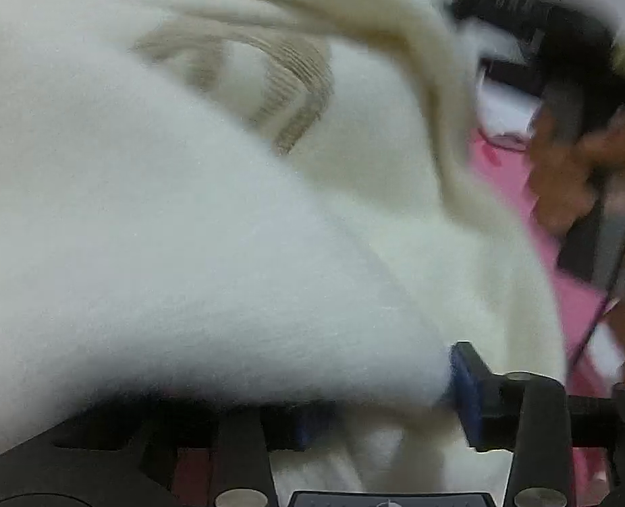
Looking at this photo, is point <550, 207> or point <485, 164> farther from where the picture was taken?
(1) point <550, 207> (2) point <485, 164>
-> 2
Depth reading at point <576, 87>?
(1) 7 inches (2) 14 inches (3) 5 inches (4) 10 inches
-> 4
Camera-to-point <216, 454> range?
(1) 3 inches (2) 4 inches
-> 1
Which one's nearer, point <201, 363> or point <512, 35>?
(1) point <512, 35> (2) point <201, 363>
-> 2
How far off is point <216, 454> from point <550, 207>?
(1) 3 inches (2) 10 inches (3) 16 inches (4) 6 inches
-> 2
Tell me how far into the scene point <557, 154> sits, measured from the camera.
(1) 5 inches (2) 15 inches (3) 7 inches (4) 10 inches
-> 4
